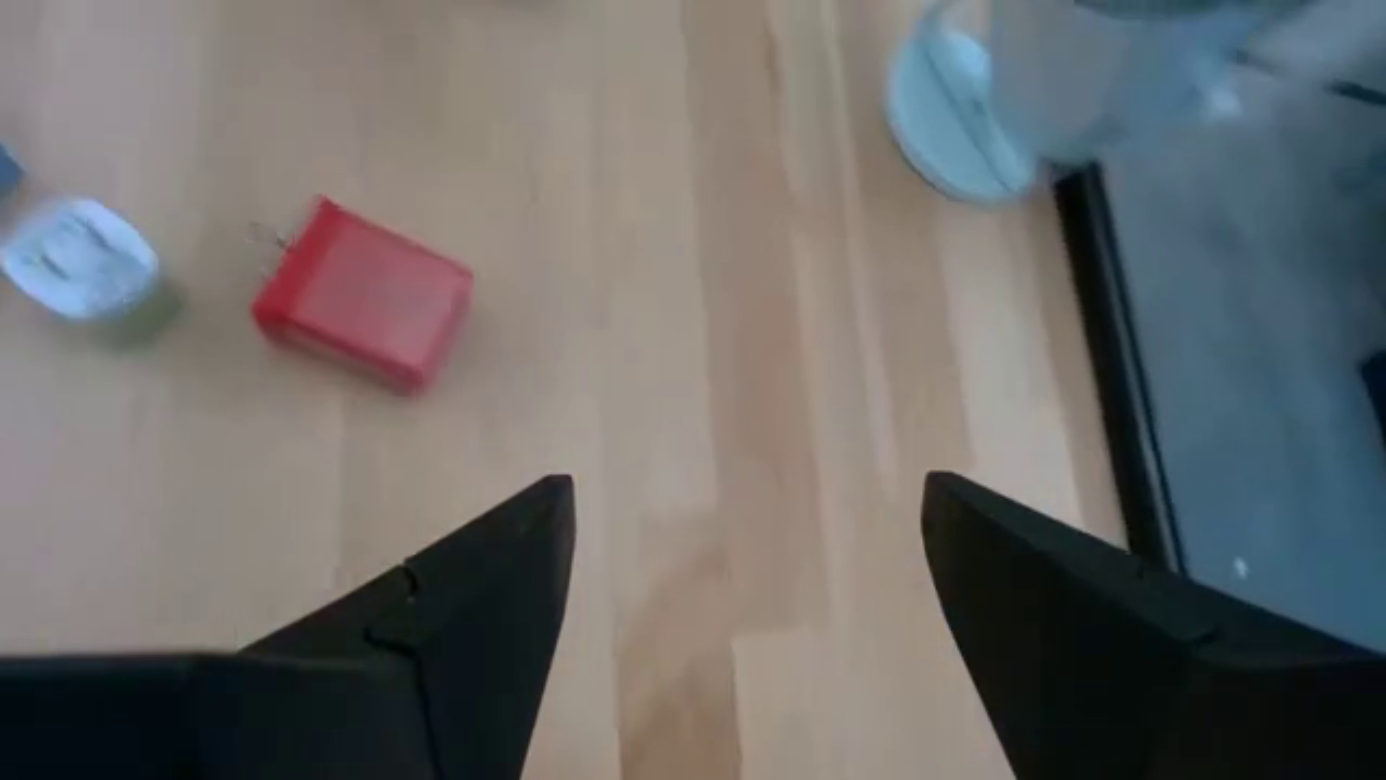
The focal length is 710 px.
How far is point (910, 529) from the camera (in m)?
0.322
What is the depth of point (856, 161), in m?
0.362
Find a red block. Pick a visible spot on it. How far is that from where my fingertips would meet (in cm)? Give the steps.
Where the fingertips would meet: pixel (758, 508), depth ≈ 10.9 cm
Red block: pixel (362, 300), depth ≈ 22.7 cm
Ahead = object depth - fingertip depth = 22.7 - 10.9 = 11.8 cm
Right of the fingertips ≈ -11.6 cm
Down from the fingertips ≈ -4.7 cm
Total distance = √(ahead² + right² + down²) = √(11.8² + (-11.6)² + (-4.7)²) = 17.2 cm
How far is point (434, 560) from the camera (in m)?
0.076
